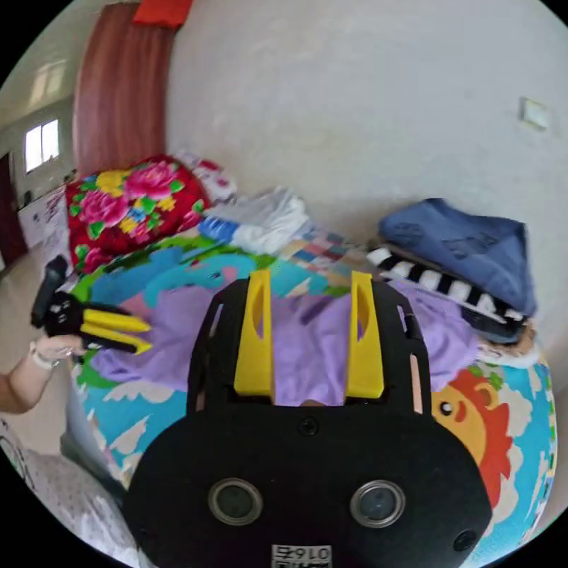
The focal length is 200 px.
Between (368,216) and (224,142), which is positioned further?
(224,142)

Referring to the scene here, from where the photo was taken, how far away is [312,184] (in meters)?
0.838

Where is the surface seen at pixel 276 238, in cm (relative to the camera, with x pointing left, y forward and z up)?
(2.9, 72.1, 16.7)

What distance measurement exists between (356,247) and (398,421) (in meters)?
0.888

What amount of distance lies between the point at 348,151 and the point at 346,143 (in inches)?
1.32

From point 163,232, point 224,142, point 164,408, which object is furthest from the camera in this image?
point 224,142

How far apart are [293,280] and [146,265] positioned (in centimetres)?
56.3

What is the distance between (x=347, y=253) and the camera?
81.0cm

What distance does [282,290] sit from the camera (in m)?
0.602

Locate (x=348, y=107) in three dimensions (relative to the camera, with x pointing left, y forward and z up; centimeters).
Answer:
(-23.4, 56.4, 68.8)

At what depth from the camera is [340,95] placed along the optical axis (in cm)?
55.1

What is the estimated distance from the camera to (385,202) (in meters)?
0.696

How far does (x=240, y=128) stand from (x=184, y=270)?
2.694ft

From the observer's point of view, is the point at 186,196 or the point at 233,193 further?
the point at 233,193

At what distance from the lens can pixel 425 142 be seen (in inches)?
18.90

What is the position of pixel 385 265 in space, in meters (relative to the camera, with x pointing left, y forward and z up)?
(-0.256, 0.460, 0.046)

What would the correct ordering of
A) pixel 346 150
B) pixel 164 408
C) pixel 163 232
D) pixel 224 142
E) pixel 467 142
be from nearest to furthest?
pixel 164 408
pixel 467 142
pixel 346 150
pixel 163 232
pixel 224 142

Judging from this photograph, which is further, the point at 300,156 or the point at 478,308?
the point at 300,156

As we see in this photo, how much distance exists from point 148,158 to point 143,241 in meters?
0.637

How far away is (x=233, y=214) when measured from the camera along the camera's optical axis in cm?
79.6

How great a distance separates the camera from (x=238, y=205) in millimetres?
882

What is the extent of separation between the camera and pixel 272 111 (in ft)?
2.413

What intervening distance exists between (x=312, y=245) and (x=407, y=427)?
84.6cm
